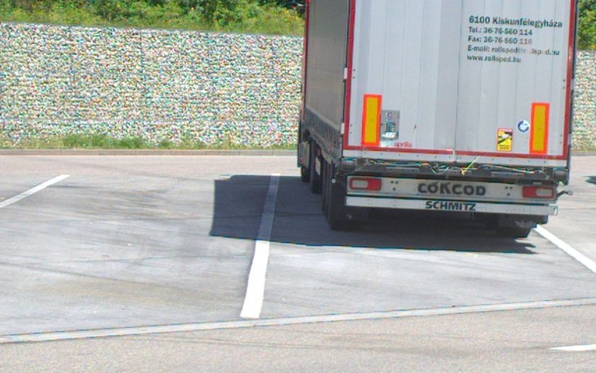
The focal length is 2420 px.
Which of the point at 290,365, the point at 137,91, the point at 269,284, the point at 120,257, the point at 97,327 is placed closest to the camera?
the point at 290,365

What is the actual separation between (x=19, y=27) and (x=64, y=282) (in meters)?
29.7

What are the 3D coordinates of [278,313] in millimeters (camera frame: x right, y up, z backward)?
(-159, -1013, -19504)

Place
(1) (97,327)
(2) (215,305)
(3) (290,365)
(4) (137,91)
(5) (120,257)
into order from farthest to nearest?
(4) (137,91) > (5) (120,257) > (2) (215,305) > (1) (97,327) > (3) (290,365)

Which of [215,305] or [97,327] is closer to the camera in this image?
[97,327]

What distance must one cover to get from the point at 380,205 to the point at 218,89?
2543cm

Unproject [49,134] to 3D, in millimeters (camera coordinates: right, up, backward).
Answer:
(-5185, 1078, -50630)

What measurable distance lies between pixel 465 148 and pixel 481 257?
1263 mm

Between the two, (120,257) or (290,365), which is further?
(120,257)

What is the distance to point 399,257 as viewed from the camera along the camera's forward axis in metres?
25.4

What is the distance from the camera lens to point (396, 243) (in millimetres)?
27265

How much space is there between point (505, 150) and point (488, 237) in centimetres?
260

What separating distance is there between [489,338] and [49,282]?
5373mm

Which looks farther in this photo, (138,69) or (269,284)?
(138,69)

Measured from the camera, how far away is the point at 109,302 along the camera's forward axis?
19.7 meters

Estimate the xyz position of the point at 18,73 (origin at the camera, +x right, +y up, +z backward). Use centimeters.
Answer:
(-580, 234, -5034)

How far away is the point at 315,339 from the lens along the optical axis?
17.1 m

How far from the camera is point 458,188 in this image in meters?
26.9

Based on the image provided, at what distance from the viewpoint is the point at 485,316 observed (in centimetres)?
1950

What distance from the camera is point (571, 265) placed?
25677 mm

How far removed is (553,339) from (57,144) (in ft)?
108

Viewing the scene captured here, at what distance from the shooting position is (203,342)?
1689 cm

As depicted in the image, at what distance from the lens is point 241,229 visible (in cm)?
2862
